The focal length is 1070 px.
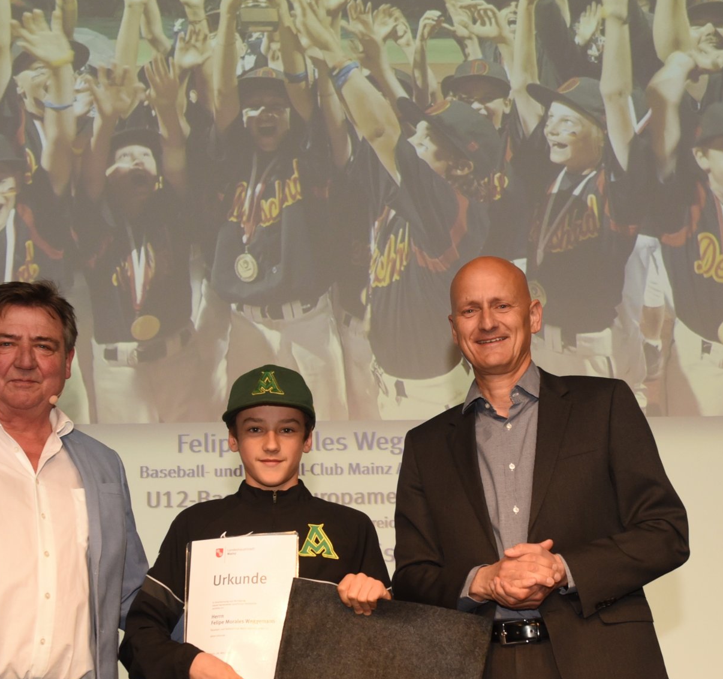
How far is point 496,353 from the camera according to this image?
240 centimetres

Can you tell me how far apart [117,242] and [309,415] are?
1.23m

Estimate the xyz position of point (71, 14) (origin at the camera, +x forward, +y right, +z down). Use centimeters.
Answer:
(354, -95, -106)

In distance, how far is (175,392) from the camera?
10.9 ft

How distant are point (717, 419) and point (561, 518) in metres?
1.39

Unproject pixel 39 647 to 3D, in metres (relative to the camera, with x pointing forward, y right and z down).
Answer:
(2.23, -0.68, 0.65)

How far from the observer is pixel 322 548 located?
2.35 metres

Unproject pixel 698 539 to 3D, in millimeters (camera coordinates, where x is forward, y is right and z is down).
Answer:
(3350, 1049, 625)

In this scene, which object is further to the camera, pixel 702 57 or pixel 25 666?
pixel 702 57

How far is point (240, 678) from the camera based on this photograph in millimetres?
2155

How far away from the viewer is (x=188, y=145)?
349 centimetres

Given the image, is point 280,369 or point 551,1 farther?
point 551,1

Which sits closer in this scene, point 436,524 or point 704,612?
point 436,524

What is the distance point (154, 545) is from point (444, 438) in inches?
49.6

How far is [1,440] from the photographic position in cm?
244

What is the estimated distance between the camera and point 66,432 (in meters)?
2.53

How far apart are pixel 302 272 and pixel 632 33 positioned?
4.59 ft

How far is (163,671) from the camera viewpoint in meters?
2.18

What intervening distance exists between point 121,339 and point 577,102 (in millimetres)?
1695

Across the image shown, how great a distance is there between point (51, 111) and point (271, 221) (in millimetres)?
796

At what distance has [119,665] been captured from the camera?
3.46 meters
